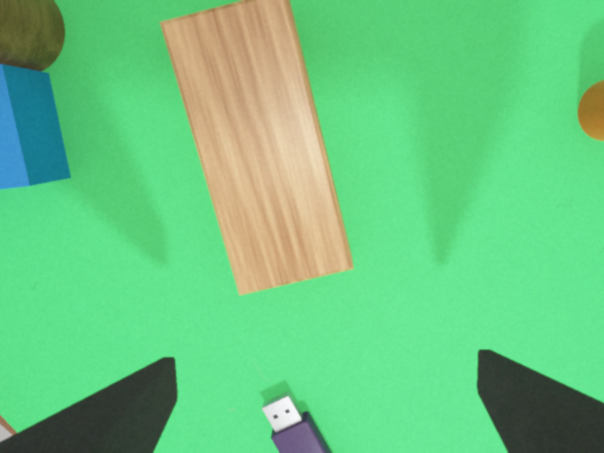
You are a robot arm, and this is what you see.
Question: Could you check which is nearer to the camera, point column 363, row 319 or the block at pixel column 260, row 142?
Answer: block at pixel column 260, row 142

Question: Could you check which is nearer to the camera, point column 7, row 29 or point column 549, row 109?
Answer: point column 7, row 29

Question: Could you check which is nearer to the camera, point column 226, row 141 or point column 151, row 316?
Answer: point column 226, row 141

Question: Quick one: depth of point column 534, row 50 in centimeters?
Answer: 17.5

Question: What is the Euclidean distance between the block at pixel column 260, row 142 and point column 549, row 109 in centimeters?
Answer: 10.5

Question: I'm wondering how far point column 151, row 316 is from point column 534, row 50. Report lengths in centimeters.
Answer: 17.5

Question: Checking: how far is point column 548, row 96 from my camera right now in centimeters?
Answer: 17.8

